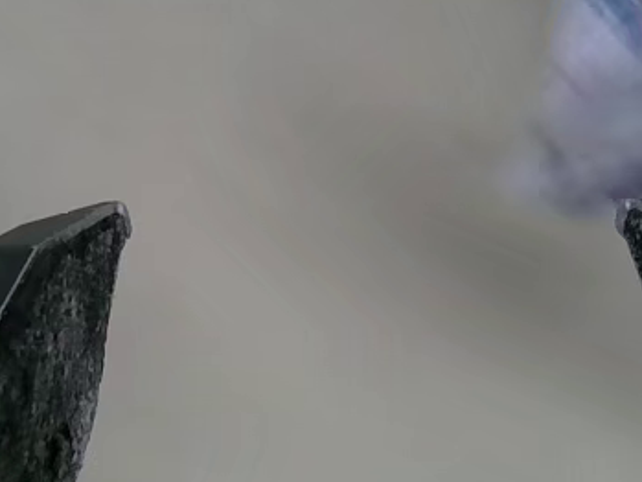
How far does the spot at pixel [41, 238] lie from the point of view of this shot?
7.8 cm
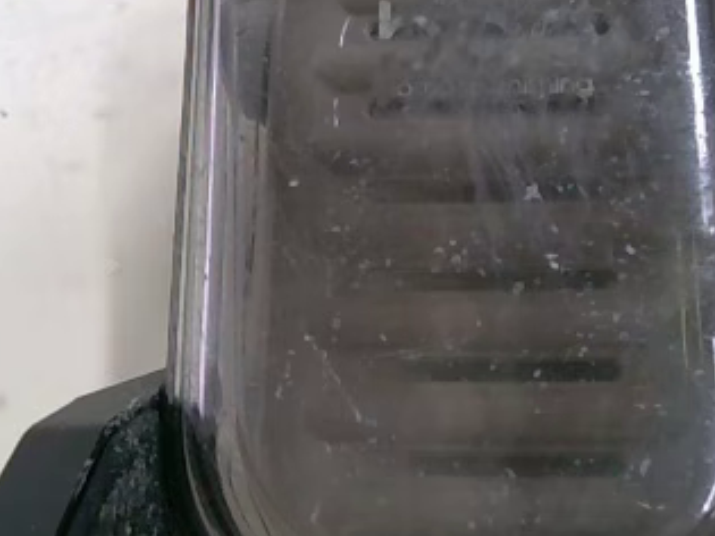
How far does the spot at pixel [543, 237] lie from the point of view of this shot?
8.3 cm
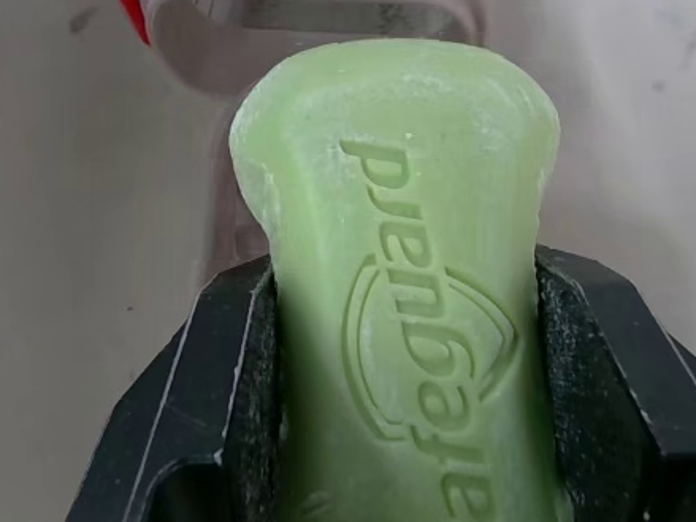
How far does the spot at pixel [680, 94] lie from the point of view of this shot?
14.4 cm
